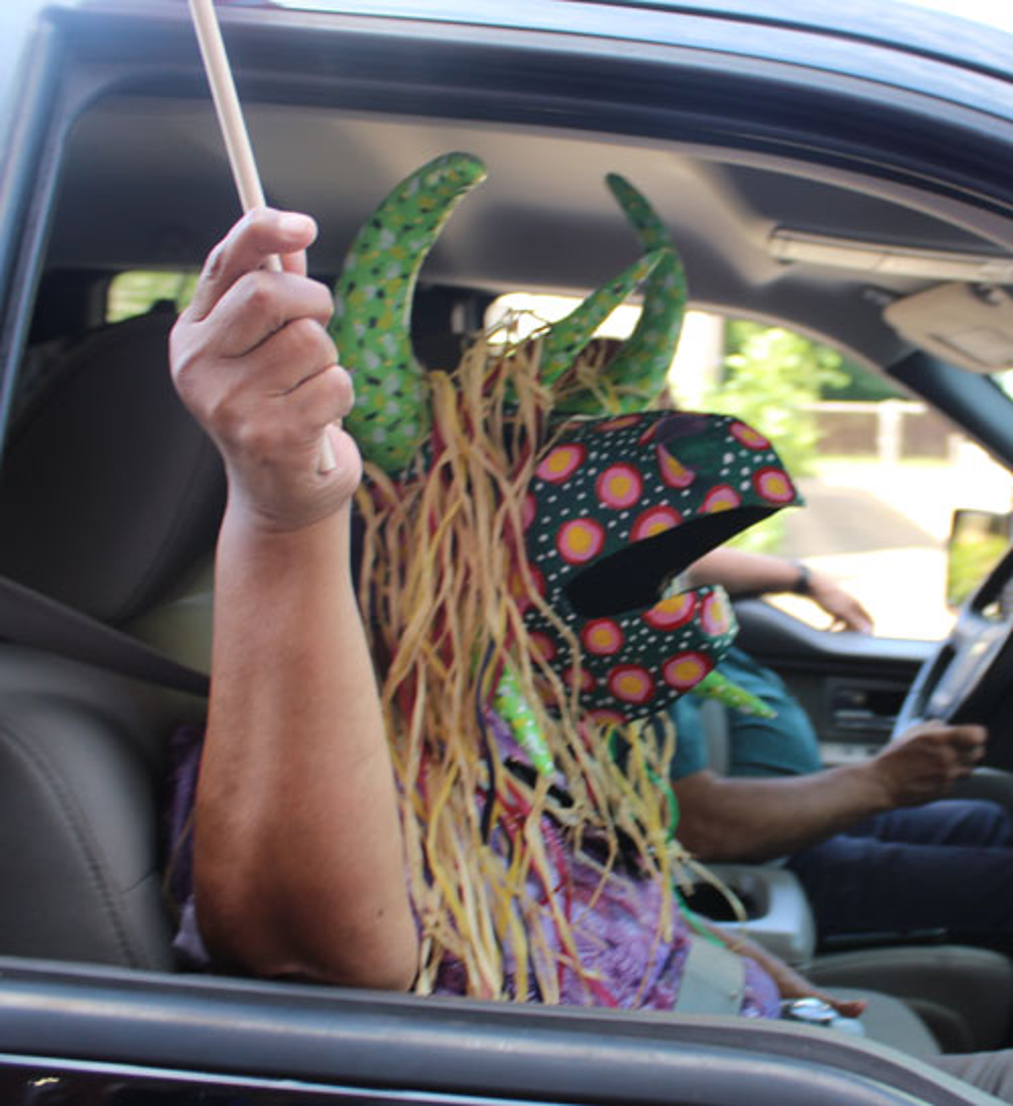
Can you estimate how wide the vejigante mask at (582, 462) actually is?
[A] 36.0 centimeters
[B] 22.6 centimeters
B
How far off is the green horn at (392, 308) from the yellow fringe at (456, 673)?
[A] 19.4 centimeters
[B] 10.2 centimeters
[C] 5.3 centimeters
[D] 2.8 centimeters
A
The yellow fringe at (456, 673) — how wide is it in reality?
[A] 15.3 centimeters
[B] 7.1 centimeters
A
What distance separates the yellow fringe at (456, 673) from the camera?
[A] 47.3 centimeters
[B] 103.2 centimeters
B
